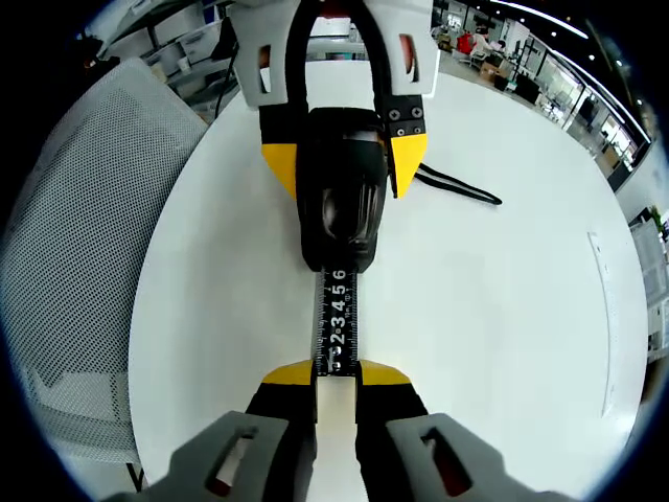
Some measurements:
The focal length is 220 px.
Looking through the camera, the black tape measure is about twelve centimetres away.
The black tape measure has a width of two centimetres.
